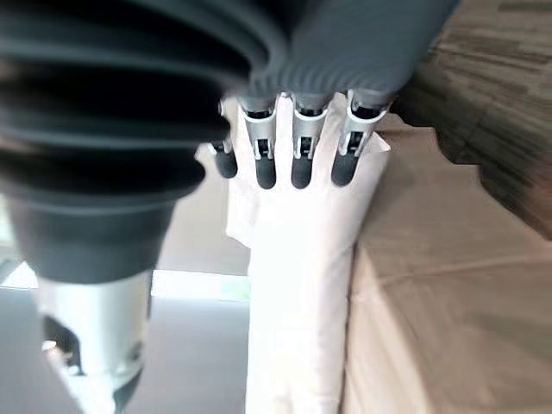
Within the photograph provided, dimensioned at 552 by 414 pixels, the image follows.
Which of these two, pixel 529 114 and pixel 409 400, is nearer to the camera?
pixel 409 400

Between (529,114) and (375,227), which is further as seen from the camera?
(529,114)

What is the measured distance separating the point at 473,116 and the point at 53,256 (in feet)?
3.363

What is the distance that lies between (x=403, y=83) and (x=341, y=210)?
402mm

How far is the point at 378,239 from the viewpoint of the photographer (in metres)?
0.438

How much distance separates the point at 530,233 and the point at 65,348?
547 mm

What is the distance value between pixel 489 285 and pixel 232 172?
0.368 m

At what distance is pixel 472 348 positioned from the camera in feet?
0.993

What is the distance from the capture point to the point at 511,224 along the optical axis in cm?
41.0

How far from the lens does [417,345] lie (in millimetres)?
336

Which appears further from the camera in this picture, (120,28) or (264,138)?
(264,138)

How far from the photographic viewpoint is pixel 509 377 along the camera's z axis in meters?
0.279

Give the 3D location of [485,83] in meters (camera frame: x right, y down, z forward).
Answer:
(0.612, -0.378, 0.748)

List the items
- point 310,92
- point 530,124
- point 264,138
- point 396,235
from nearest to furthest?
point 310,92 < point 264,138 < point 396,235 < point 530,124

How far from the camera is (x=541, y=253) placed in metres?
0.370

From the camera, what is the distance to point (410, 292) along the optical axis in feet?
1.204

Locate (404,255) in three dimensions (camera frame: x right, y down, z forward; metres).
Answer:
(0.207, 0.052, 0.399)

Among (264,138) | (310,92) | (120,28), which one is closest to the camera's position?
(120,28)

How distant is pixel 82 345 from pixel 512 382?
391 mm

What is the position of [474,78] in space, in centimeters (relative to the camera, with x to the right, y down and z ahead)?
(60.9, -40.9, 78.1)

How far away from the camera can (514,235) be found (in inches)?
15.49

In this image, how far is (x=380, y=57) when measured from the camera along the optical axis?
0.074 metres

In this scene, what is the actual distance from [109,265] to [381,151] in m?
0.486
